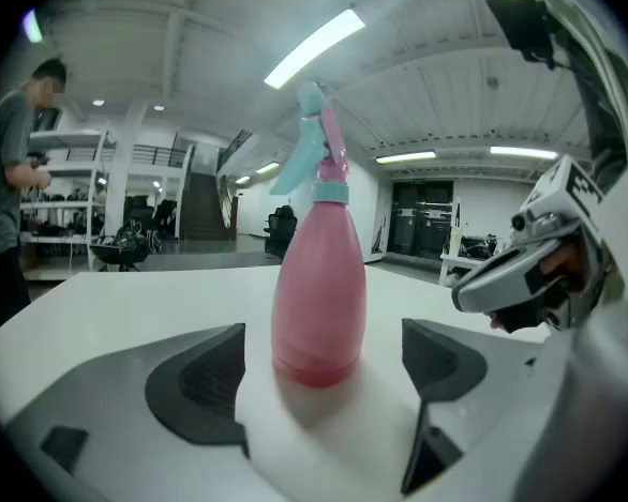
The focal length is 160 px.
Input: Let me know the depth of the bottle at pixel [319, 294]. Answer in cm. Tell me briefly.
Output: 11.2 cm or so.
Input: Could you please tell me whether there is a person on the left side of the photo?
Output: Yes, a person is standing on the left side.
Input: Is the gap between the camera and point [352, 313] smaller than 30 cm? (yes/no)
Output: yes
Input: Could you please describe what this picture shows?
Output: A pink spray bottle with a light blue trigger stands on a white table between two gripper jaws, with another gripper device at the right and a person standing at the left in a large indoor workspace.
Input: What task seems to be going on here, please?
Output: Grasping a spray bottle
